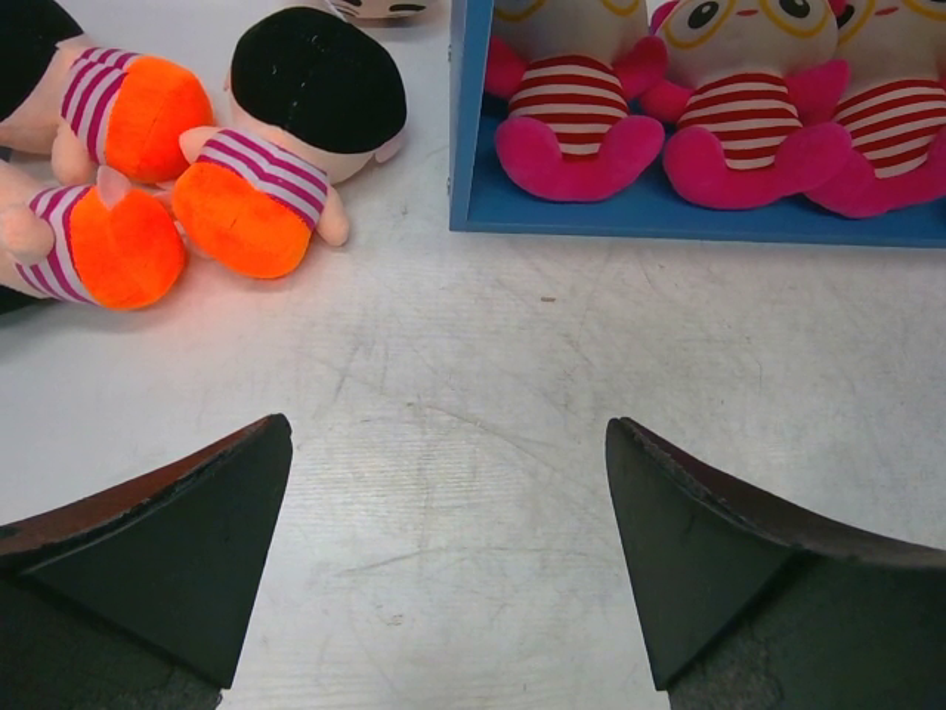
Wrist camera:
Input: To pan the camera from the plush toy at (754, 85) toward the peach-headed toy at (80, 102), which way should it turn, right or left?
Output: Left
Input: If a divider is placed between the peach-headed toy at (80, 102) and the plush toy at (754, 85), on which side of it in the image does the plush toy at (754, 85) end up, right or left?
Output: Right
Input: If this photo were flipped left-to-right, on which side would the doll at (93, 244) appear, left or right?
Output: Right
